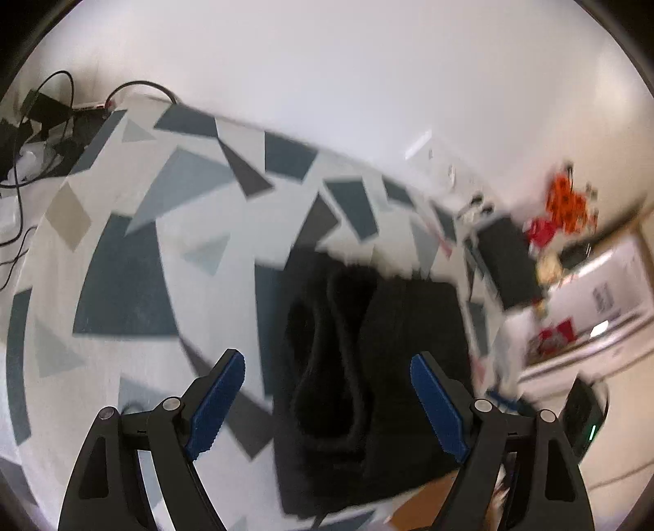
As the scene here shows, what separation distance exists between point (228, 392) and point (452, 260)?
0.493 meters

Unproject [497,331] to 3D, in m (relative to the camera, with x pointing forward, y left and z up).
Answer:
(0.487, -0.404, -0.130)

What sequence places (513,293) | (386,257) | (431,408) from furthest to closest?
(513,293)
(386,257)
(431,408)

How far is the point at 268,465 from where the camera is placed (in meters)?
0.168

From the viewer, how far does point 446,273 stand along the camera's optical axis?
1.443 feet

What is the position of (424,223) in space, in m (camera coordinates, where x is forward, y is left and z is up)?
(0.471, -0.195, 0.107)

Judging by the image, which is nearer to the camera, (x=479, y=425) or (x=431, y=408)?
(x=479, y=425)

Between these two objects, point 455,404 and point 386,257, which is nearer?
point 455,404

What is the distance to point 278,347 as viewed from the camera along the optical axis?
0.226 metres

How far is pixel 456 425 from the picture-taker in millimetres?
63

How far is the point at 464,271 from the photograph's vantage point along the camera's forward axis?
19.13 inches

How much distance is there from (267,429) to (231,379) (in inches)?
5.11

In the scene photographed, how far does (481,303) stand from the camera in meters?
0.483

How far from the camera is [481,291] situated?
1.665 ft

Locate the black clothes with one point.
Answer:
[368, 368]

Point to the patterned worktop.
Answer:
[122,286]

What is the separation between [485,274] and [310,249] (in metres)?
0.497

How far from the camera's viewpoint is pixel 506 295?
538 mm

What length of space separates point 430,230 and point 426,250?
6.6cm
